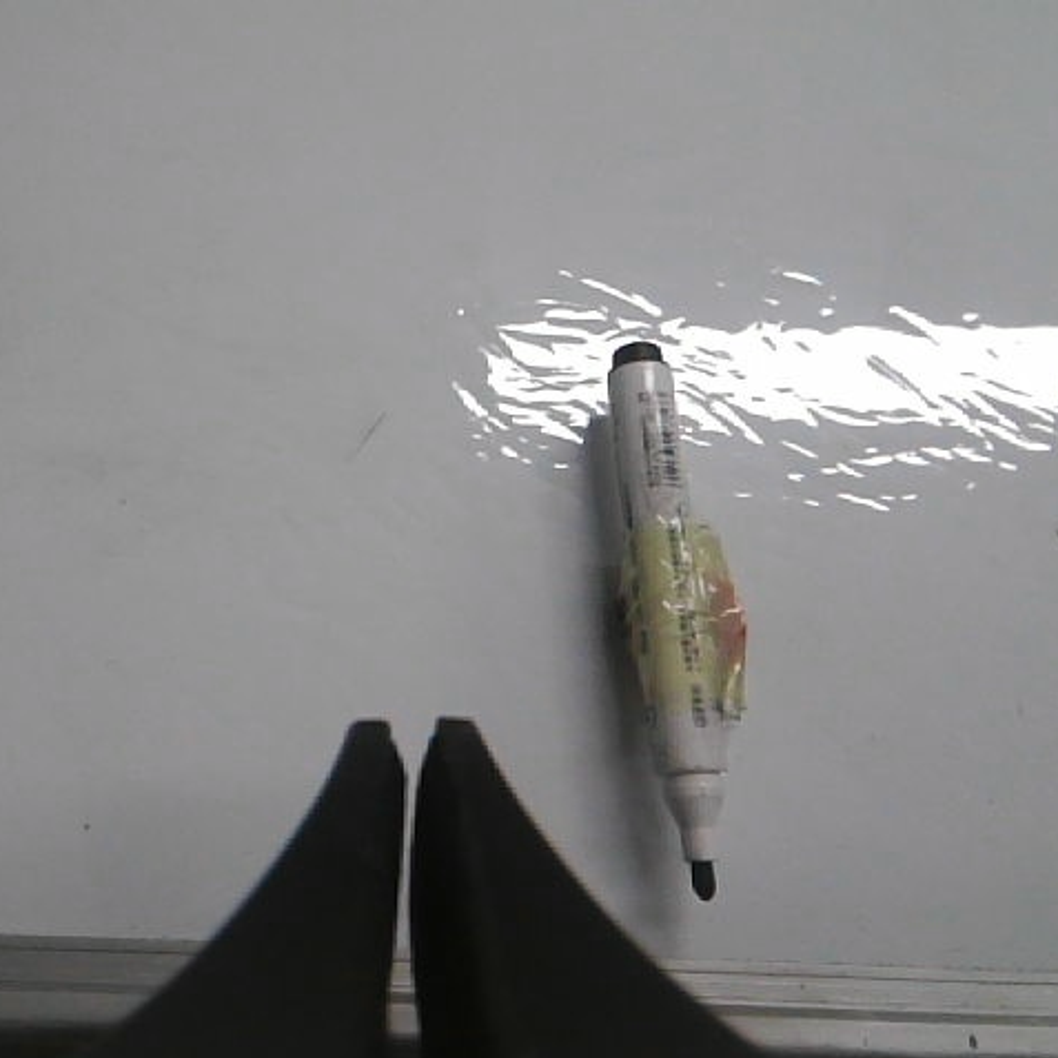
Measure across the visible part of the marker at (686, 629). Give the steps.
Real size ~ 10.6 cm
Endpoints: (626, 346), (720, 784)
Size in the image = sqrt((720 - 626)**2 + (784 - 346)**2) = 448 px
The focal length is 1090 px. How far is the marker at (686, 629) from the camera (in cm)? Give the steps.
Distance = focal length * real size / size in the image = 1090 * 10.6 / 448 = 25.8 cm
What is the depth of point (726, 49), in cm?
34.1
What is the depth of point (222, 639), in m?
0.27
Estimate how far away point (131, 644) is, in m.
0.27
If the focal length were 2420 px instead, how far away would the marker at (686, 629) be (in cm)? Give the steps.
Distance = focal length * real size / size in the image = 2420 * 10.6 / 448 = 57.3 cm
